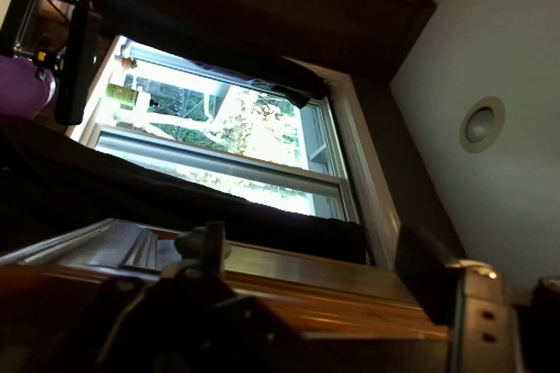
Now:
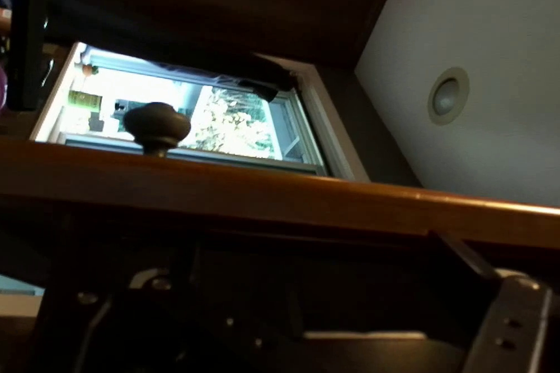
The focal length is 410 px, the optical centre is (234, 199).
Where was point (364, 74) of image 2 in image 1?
[399, 89]
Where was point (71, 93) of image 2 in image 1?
[110, 86]
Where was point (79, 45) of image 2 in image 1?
[121, 37]
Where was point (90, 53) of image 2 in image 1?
[130, 46]
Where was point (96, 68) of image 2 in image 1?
[135, 62]
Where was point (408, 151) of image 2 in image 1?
[435, 174]
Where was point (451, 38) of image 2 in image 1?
[491, 66]
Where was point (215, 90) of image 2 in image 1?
[247, 89]
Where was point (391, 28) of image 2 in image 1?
[432, 46]
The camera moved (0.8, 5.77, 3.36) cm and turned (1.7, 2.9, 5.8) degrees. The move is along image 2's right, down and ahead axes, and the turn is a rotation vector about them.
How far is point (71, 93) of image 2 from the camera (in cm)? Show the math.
Same point in image 1: (110, 86)
Lens distortion: small
Without the rotation = (110, 86) rotated by (-1.7, -2.9, -5.8) degrees = (78, 111)
Parallax in y = 111 - 93 = 18 px
Pixels from centre = 111 - 199 = -88 px
Depth = (focal length × move down - pixels from centre × move ahead) / parallax = (410 × 5.77 - (-88) × 3.36) / 18 = (2365.7 - (-295.68)) / 18 = 2661.38 / 18 = 147.9 cm
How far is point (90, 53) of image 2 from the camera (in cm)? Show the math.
Same point in image 1: (130, 46)
Lens distortion: small
Without the rotation = (130, 46) rotated by (-1.7, -2.9, -5.8) degrees = (94, 70)
Parallax in y = 70 - 53 = 17 px
Pixels from centre = 70 - 199 = -129 px
Depth = (focal length × move down - pixels from centre × move ahead) / parallax = (410 × 5.77 - (-129) × 3.36) / 17 = (2365.7 - (-433.44)) / 17 = 2799.14 / 17 = 164.7 cm
